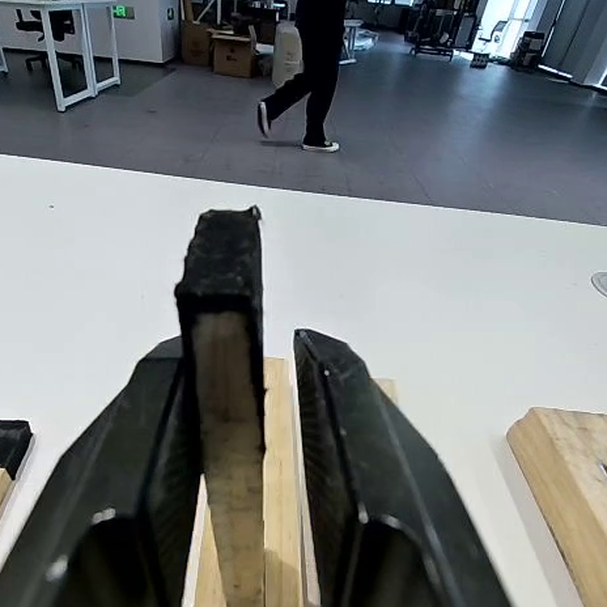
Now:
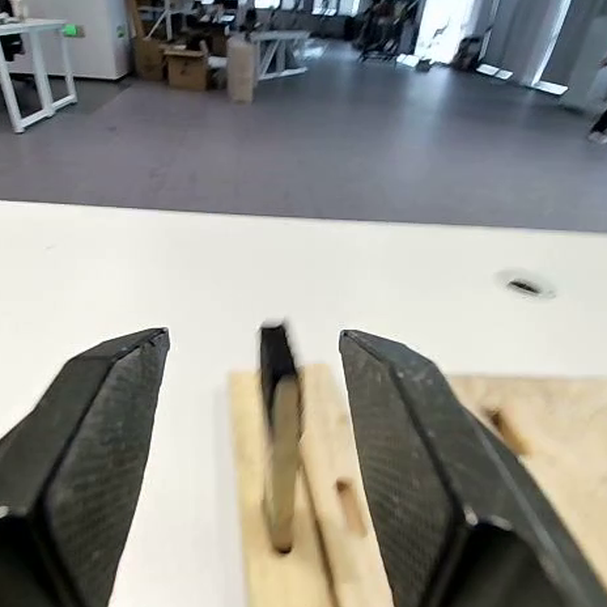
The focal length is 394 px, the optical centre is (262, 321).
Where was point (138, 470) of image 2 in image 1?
on the gripper
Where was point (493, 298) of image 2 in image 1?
[591, 308]
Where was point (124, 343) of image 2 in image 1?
on the gripper
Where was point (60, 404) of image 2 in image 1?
on the gripper
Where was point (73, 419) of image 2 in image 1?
on the gripper
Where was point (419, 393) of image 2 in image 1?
on the gripper
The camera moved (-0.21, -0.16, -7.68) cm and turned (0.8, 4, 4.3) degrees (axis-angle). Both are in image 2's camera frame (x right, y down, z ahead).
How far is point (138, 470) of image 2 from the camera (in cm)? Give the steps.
Same point in image 1: it moves with the camera, so can't triangulate
Depth by eye ~ 8.2 cm
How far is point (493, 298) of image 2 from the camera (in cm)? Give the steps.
Same point in image 1: (591, 308)
Lens distortion: small
With the camera's turn undone = (591, 308) rotated by (-0.8, -4, -4.3) degrees = (545, 292)
Parallax in x = 545 - 493 = 52 px
Pixels from centre = 545 - 262 = 283 px
Depth = (focal length * move right - pixels from centre * move ahead) / parallax = (394 * (-0.21) - 283 * (-7.68)) / 52 = (-82.74 - (-2173.44)) / 52 = 2090.7 / 52 = 40.2 cm
